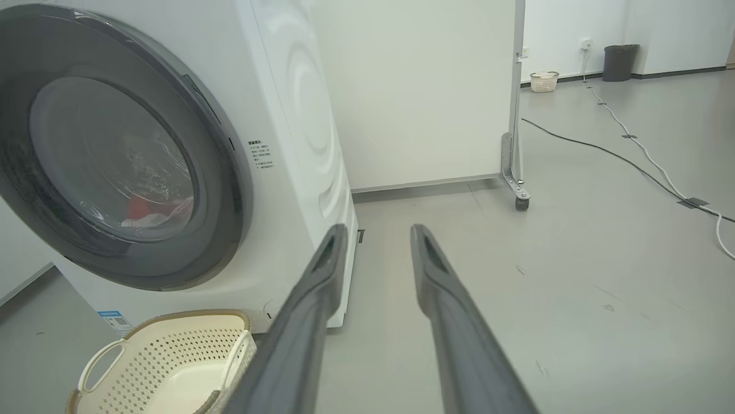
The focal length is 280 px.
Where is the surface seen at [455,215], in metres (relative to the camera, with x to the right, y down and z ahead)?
(0.342, -0.048, 1.109)

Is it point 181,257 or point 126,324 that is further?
point 126,324

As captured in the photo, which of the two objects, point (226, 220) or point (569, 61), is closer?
point (226, 220)

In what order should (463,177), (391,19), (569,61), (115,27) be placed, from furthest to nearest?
(569,61), (463,177), (391,19), (115,27)

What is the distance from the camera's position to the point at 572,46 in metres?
2.616

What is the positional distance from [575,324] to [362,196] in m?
0.966

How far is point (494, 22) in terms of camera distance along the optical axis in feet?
2.817

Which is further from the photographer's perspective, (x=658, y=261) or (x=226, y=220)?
(x=658, y=261)

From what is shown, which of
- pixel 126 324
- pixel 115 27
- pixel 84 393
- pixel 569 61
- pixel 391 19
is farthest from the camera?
pixel 569 61

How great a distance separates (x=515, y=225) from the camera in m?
0.988

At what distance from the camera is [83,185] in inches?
21.36

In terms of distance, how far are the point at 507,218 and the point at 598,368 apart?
58.6 centimetres

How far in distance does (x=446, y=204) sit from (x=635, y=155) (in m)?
0.965

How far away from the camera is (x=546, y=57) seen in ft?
8.826

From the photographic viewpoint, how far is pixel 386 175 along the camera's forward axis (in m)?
1.179

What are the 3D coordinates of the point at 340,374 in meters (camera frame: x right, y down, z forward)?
(-0.060, 0.320, 0.617)

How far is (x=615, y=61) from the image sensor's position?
245.2 cm

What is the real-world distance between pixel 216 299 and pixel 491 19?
1095 mm

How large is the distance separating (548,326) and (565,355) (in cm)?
7.4

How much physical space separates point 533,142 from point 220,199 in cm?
173.6

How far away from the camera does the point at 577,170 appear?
1.264 meters

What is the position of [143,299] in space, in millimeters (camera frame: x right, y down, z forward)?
(-519, 168, 647)

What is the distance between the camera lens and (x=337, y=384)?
596 mm
